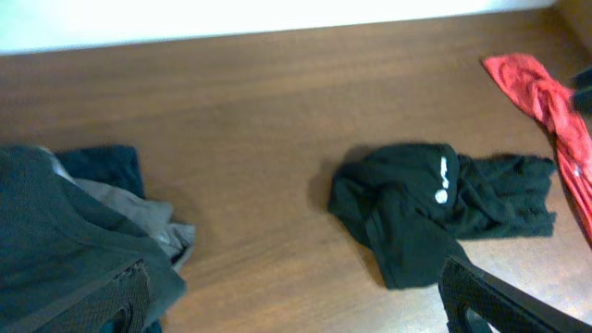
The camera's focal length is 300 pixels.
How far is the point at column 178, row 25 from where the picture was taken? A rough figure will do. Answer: 20 inches
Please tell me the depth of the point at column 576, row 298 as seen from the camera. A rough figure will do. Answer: 20 inches
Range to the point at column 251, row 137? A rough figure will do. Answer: 19 inches
